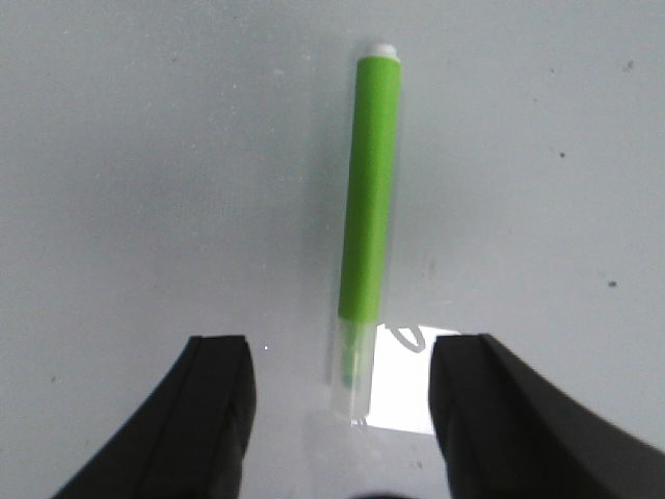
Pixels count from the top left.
Can you estimate how wide the green marker near [379, 70] actually is? In cm, please.
=> That'd be about 1.6 cm.
I'm curious how long the green marker near [379, 70] is. In cm, please.
=> I'd put the green marker near [379, 70] at 14.7 cm.
How much distance separates the camera from the green marker near [379, 70]? In cm, please.
=> Somewhere near 18.6 cm.
